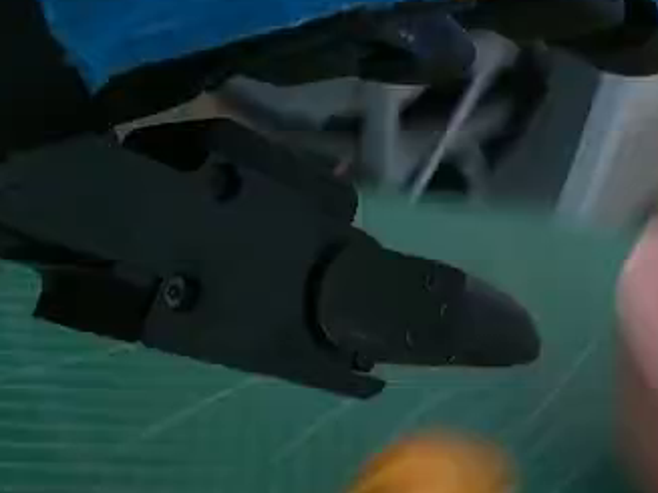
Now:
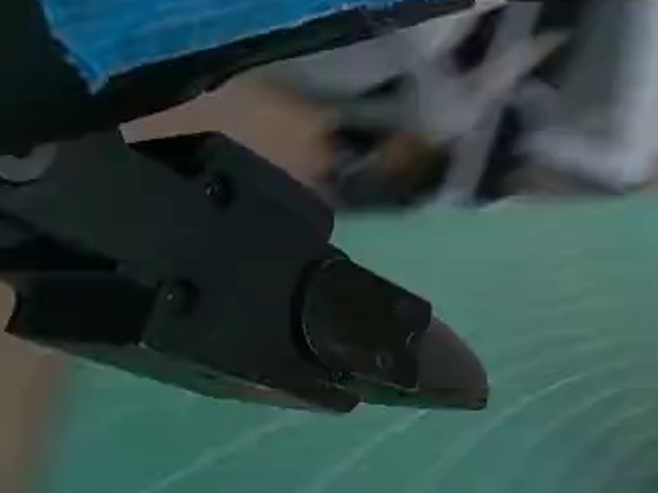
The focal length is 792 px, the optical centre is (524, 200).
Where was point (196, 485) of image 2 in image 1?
[102, 369]
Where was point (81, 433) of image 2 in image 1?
out of view
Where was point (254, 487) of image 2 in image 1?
[162, 380]
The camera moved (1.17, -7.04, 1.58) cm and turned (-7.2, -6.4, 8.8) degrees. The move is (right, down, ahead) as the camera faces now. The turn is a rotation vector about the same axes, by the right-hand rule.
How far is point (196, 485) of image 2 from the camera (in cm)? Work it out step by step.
Match in image 1: (102, 369)
Lens distortion: small
Corrected for the turn = (102, 369) rotated by (7.2, 6.4, -8.8) degrees = (238, 313)
Parallax in y = 313 - 485 = -172 px
Pixels from centre = 313 - 200 = 113 px
Depth = (focal length × move down - pixels from centre × move ahead) / parallax = (792 × (-7.04) - 113 × 1.58) / (-172) = (-5575.68 - 178.54) / (-172) = -5754.22 / (-172) = 33.5 cm
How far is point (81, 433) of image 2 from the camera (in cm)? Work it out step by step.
Match in image 1: out of view, so can't triangulate
Depth ≈ 34.8 cm
